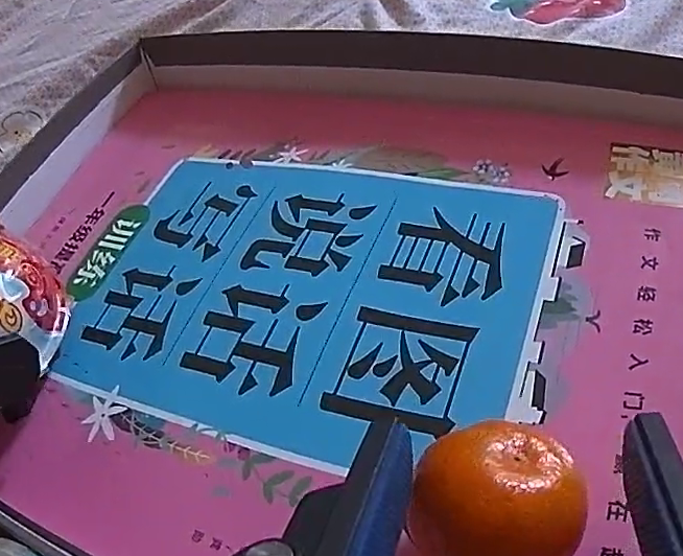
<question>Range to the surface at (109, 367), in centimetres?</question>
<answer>Approx. 20.9 centimetres.</answer>
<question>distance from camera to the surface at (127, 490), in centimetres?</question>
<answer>Approx. 17.6 centimetres.</answer>
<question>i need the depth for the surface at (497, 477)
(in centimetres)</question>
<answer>Approx. 12.2 centimetres.</answer>
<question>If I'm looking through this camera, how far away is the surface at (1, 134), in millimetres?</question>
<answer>Approx. 332 millimetres.</answer>
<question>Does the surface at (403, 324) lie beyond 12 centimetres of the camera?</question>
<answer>Yes.</answer>
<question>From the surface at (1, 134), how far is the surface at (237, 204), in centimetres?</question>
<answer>Approx. 19.0 centimetres.</answer>
